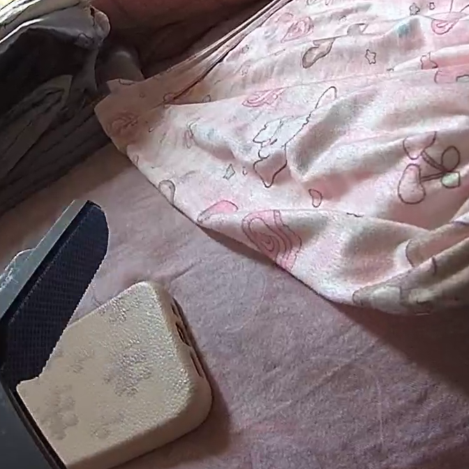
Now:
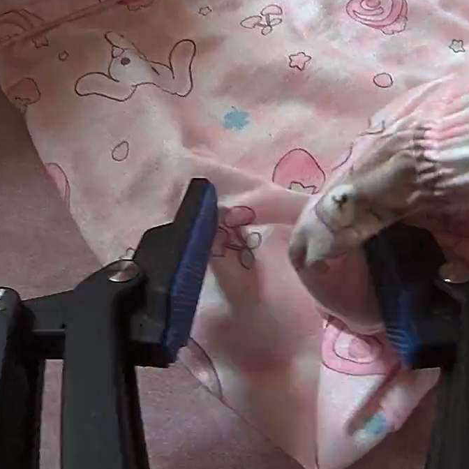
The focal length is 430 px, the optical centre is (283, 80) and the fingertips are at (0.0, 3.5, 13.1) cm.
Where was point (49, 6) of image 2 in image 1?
[137, 108]
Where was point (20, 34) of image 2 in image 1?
[123, 123]
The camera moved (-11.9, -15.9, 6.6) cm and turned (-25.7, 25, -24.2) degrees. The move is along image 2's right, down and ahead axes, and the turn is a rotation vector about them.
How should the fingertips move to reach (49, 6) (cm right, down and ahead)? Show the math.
Same point in image 1: (137, 108)
Lens distortion: large, but it mostly cancels out here
With the camera's turn undone = (137, 108) rotated by (25.7, -25, 24.2) degrees = (-113, -267)
Shift in y = -267 - 6 = -273 px
Pixels from centre = -267 - 80 = -347 px
Depth = (focal length × move down - pixels from centre × move ahead) / shift = (430 × (-15.9) - (-347) × 6.6) / (-273) = (-6837 - (-2290.2)) / (-273) = -4546.8 / (-273) = 16.7 cm
Right of the camera ≈ -10.3 cm
Down from the camera ≈ -3.2 cm
From the fingertips = (right, down, depth) - fingertips = (-10.3, -3.2, 16.7) - (0.0, 3.5, 13.1) = (-10.3, -6.7, 3.6) cm
If I closed now, would that point be between the fingertips? no
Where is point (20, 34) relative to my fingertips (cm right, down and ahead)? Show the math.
Same point in image 1: (123, 123)
Lens distortion: large, but it mostly cancels out here
With the camera's turn undone = (123, 123) rotated by (25.7, -25, 24.2) degrees = (-144, -257)
Shift in y = -257 - 34 = -291 px
Pixels from centre = -257 - 80 = -337 px
Depth = (focal length × move down - pixels from centre × move ahead) / shift = (430 × (-15.9) - (-337) × 6.6) / (-291) = (-6837 - (-2224.2)) / (-291) = -4612.8 / (-291) = 15.9 cm
Right of the camera ≈ -11.3 cm
Down from the camera ≈ -2.0 cm
From the fingertips = (right, down, depth) - fingertips = (-11.3, -2.0, 15.9) - (0.0, 3.5, 13.1) = (-11.3, -5.5, 2.8) cm
If I closed now, would that point be between the fingertips? no
